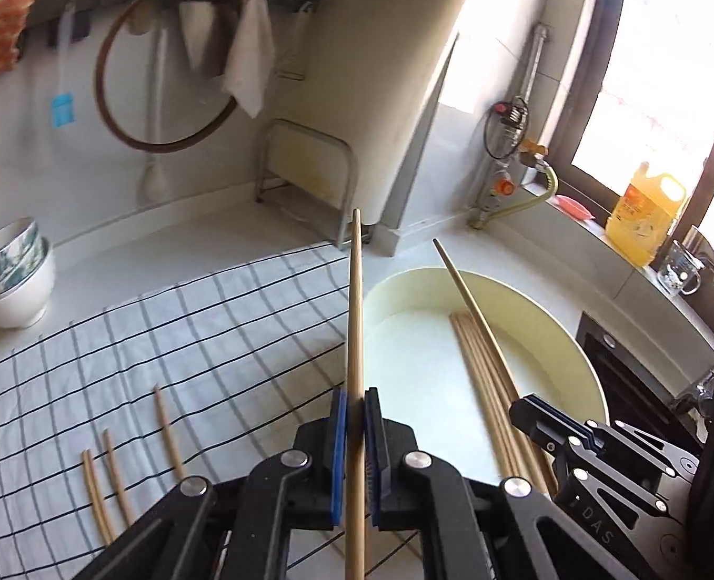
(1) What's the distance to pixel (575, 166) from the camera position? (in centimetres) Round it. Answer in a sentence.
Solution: The distance from the camera to pixel (575, 166) is 64 cm.
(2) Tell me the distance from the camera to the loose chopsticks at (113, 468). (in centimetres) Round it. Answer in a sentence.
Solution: The loose chopsticks at (113, 468) lie at roughly 18 cm from the camera.
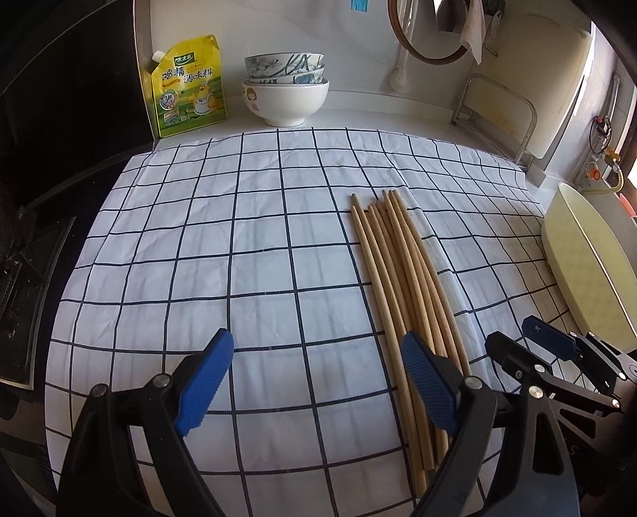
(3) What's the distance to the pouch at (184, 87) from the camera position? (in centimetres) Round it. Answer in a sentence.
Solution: The distance from the camera to the pouch at (184, 87) is 28 cm.
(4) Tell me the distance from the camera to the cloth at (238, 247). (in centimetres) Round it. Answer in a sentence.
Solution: The cloth at (238, 247) lies at roughly 19 cm from the camera.
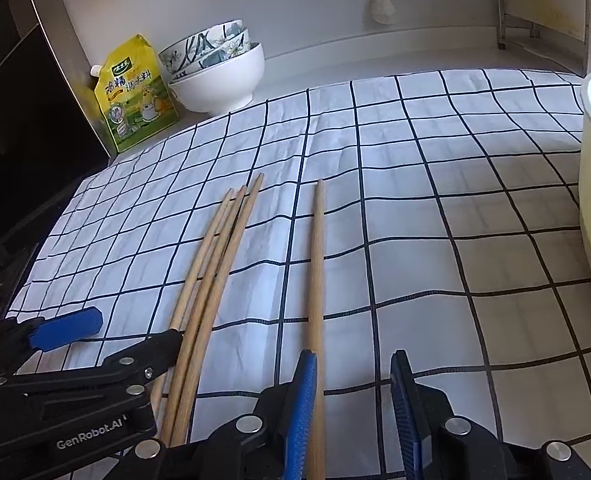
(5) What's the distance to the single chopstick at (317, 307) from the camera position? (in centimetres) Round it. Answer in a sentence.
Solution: The distance from the camera to the single chopstick at (317, 307) is 16 cm.
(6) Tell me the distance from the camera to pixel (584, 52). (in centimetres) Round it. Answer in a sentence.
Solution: Pixel (584, 52) lies at roughly 23 cm from the camera.
